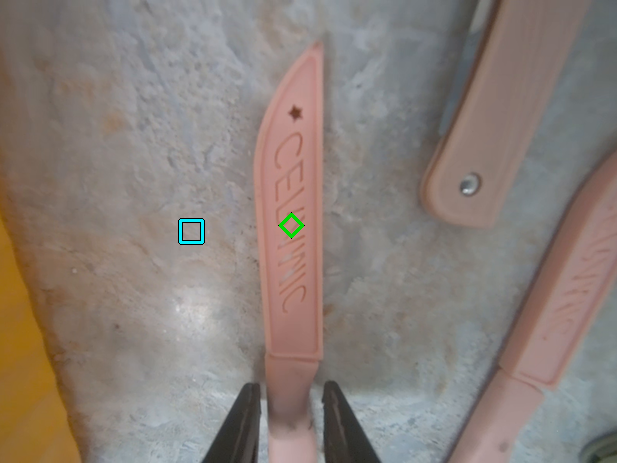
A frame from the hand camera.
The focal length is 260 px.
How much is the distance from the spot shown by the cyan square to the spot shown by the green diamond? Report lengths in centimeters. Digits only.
3.3
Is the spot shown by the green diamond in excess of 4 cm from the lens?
yes
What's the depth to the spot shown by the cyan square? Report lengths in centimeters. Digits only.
8.1
